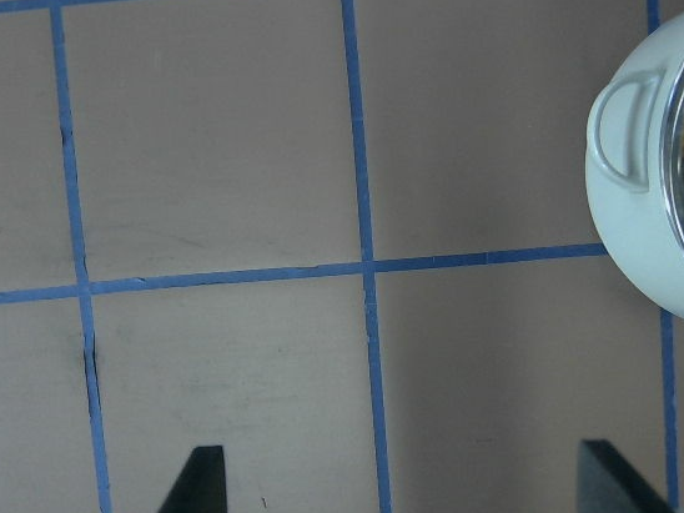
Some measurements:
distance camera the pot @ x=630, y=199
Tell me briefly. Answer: About 36.1 centimetres.
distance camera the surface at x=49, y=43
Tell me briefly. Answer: About 47.5 centimetres.
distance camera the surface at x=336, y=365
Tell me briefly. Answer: About 48.2 centimetres.
